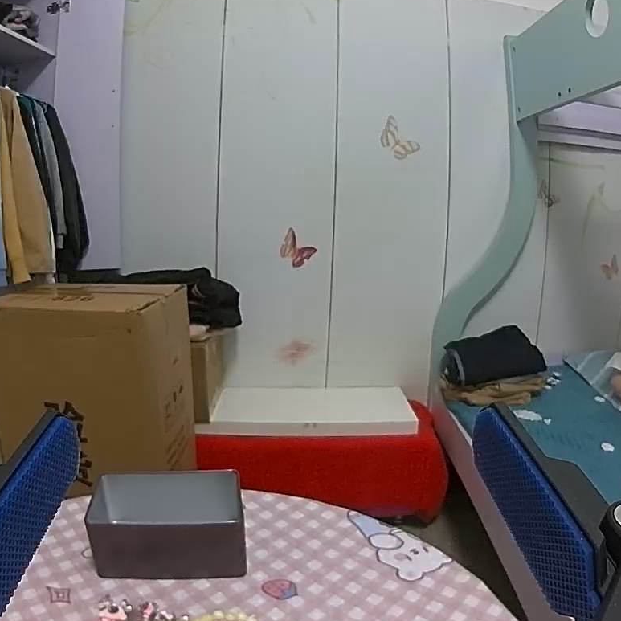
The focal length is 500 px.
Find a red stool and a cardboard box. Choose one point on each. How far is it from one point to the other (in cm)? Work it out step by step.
Red stool: at (369, 474), depth: about 141.9 cm
Cardboard box: at (205, 351), depth: about 144.7 cm
Offset in the image plane: about 62.7 cm
Depth offset = 144.7 - 141.9 = 2.8 cm
Total distance = sqrt(offset in the image plane^2 + depth offset^2) = sqrt(62.7^2 + 2.8^2) = 62.8 cm
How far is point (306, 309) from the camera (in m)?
1.737
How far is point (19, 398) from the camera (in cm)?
106.6
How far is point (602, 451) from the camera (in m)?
1.050
